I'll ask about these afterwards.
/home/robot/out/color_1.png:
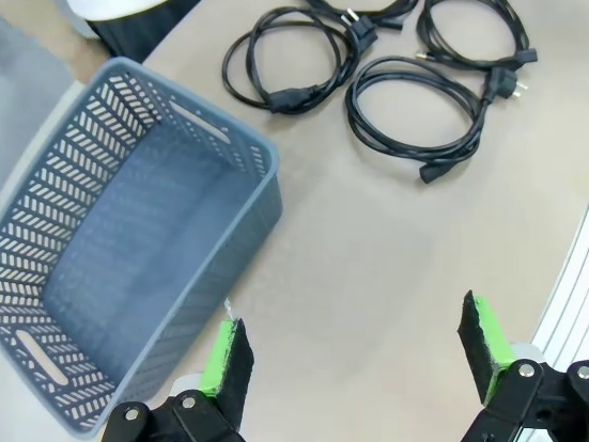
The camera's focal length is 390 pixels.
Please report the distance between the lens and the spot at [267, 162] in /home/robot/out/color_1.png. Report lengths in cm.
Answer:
33.1
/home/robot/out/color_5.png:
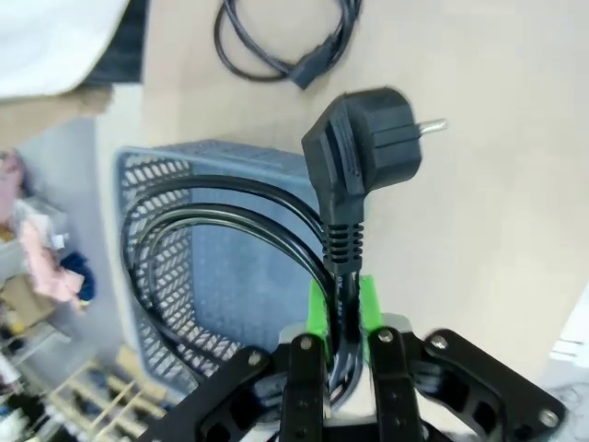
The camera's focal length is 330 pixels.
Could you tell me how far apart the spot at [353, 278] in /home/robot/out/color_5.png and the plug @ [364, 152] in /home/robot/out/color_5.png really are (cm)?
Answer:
5.3
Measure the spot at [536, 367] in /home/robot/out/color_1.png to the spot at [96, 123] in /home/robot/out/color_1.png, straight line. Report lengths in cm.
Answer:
42.6
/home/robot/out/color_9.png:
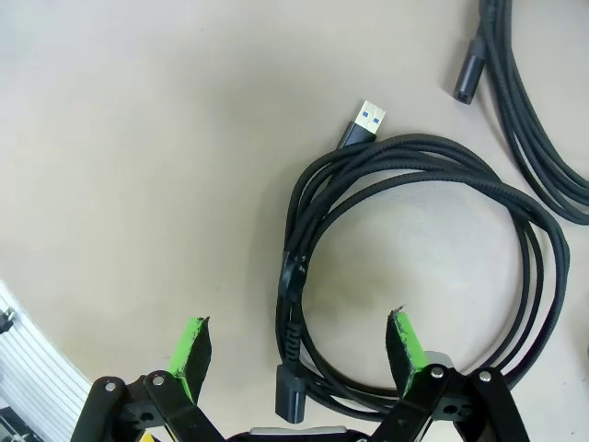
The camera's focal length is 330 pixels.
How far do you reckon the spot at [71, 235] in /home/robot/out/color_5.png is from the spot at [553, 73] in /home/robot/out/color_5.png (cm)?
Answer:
250.9
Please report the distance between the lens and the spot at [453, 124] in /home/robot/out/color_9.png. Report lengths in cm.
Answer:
14.7
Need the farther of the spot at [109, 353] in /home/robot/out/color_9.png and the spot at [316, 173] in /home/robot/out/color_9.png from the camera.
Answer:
spot at [109, 353] in /home/robot/out/color_9.png
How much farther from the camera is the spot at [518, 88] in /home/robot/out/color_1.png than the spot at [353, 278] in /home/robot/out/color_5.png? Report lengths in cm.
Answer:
29.4
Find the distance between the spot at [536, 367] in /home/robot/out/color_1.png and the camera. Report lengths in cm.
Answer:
8.5
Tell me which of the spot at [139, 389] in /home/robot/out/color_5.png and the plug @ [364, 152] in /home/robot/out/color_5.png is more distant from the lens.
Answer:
spot at [139, 389] in /home/robot/out/color_5.png
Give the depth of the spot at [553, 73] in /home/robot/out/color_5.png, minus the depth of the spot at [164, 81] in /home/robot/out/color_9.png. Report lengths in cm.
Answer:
7.8
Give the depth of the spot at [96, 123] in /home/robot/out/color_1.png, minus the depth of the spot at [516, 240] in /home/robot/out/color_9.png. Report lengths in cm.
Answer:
21.6
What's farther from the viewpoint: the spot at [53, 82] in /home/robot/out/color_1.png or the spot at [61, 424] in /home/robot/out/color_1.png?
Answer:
spot at [53, 82] in /home/robot/out/color_1.png
